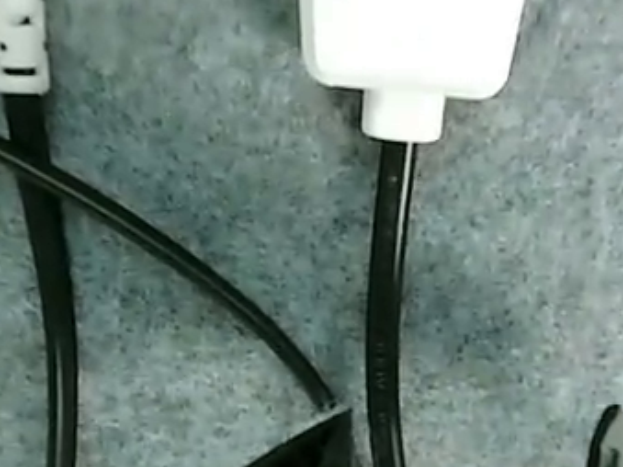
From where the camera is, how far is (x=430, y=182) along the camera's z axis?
13.3 centimetres

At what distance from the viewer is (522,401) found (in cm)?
13.9

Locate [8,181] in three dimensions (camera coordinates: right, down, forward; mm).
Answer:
(-50, -8, 145)

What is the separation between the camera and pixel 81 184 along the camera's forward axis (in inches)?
5.41

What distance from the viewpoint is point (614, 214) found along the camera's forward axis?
130 mm

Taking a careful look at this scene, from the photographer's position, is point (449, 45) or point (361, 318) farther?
point (361, 318)

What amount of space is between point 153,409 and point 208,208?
39 millimetres

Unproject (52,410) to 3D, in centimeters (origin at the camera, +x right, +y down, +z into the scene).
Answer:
(-4.6, 3.1, 15.0)

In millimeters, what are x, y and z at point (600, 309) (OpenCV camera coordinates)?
(47, 12, 133)

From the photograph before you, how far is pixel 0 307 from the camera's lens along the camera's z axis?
15.1 cm

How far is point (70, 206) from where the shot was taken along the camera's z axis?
0.14 m

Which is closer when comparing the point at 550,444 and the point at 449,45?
the point at 449,45

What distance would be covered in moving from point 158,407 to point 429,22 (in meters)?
0.08

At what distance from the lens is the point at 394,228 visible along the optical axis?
0.13 metres

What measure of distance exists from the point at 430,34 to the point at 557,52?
2.6cm

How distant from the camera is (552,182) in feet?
0.43

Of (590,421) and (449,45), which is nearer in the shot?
(449,45)

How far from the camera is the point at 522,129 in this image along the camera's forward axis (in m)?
0.13

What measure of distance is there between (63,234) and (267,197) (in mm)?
35

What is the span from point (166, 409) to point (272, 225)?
4.0cm

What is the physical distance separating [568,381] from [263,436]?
0.180ft
